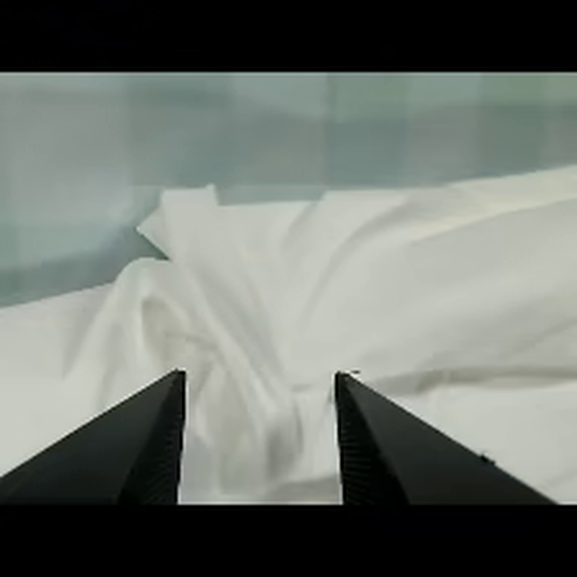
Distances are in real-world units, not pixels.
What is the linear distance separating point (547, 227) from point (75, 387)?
23.8 cm

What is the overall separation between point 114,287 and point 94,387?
0.040 metres

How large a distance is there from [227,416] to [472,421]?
0.455ft

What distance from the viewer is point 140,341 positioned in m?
0.238

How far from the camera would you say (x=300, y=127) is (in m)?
0.244

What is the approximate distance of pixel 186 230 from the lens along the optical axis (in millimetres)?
235

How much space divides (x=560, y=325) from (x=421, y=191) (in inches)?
4.82

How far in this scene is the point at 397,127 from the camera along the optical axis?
0.263 metres

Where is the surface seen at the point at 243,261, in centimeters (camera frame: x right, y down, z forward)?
(-1.0, -1.5, 24.8)

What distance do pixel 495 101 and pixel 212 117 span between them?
0.137m

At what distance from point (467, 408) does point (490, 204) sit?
4.08 inches

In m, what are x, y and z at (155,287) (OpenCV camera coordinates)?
(-0.043, -0.004, 0.233)

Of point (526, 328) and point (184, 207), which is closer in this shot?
point (184, 207)

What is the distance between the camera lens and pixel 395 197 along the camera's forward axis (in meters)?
0.271

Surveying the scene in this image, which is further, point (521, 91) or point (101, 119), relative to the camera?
point (521, 91)

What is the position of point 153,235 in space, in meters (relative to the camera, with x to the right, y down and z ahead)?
(-0.043, -0.023, 0.230)

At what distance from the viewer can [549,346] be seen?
13.11 inches

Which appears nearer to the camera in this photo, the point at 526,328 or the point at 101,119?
the point at 101,119

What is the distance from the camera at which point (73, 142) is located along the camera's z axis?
0.211 metres

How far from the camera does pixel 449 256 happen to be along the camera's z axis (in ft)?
0.953

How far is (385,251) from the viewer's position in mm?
275
